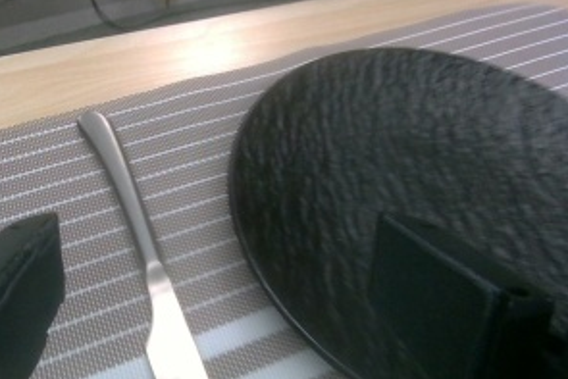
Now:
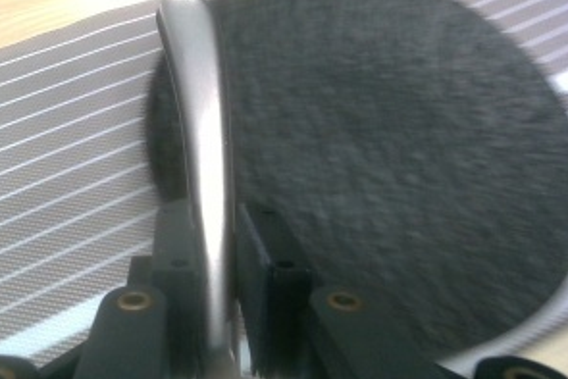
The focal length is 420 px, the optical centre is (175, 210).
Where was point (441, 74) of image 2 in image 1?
[524, 151]
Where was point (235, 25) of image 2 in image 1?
[315, 96]
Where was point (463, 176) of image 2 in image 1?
[558, 253]
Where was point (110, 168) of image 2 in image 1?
[189, 220]
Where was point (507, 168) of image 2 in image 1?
out of view
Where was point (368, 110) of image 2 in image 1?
[449, 182]
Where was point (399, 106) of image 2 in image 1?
[481, 180]
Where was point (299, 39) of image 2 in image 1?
[376, 111]
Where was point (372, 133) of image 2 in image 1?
[454, 204]
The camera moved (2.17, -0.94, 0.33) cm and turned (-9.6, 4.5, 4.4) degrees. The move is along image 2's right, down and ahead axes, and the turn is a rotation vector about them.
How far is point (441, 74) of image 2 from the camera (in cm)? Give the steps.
Match in image 1: (524, 151)
Lens distortion: small
Without the rotation = (524, 151) rotated by (9.6, -4.5, -4.4) degrees = (477, 57)
Disparity in x = 477 − 441 = 36 px
Pixels from centre = 477 − 175 = 302 px
Depth = (focal length × move right − pixels from centre × move ahead) ÷ disparity = (420 × 2.17 − 302 × 0.33) ÷ 36 = (911.4 − 99.66) ÷ 36 = 811.74 ÷ 36 = 22.5 cm
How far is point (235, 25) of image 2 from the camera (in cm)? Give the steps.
Match in image 1: (315, 96)
Lens distortion: small
Without the rotation = (315, 96) rotated by (9.6, -4.5, -4.4) degrees = (275, 10)
Disparity in x = 275 − 235 = 40 px
Pixels from centre = 275 − 175 = 100 px
Depth = (focal length × move right − pixels from centre × move ahead) ÷ disparity = (420 × 2.17 − 100 × 0.33) ÷ 40 = (911.4 − 33) ÷ 40 = 878.4 ÷ 40 = 22.0 cm
